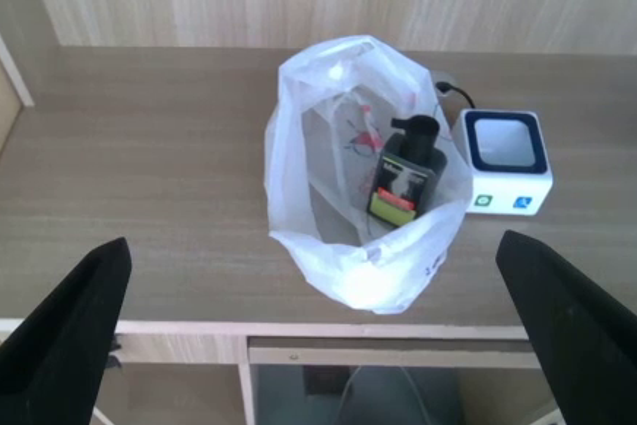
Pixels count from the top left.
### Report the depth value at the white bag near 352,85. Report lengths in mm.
Maybe 591 mm.

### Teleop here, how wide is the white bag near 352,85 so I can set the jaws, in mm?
My estimate is 213 mm.

